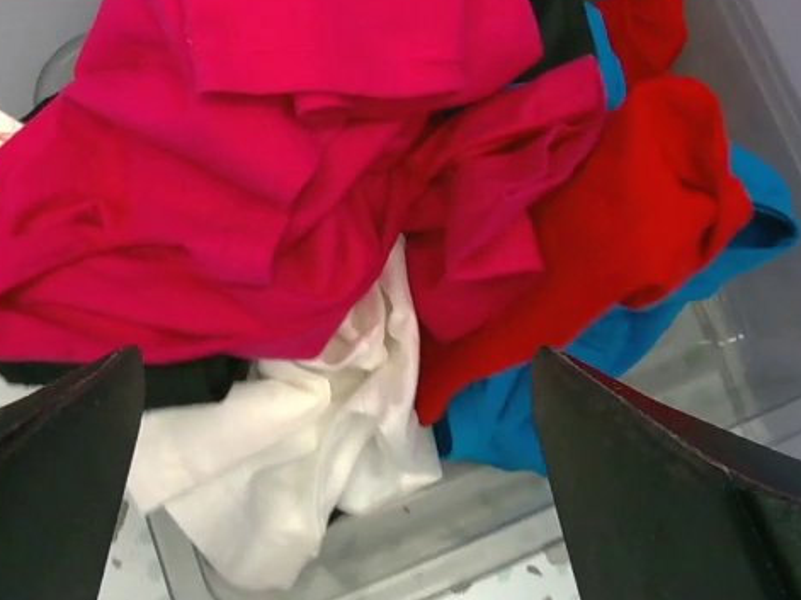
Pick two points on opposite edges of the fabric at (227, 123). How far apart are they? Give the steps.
Real size ~ 15.7 cm
Edge pixels: (89, 37), (400, 232)
Size in pixels = sqrt((400 - 89)**2 + (232 - 37)**2) = 367 px
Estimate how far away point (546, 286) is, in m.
0.291
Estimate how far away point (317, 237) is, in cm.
26.6
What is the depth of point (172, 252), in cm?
27.1
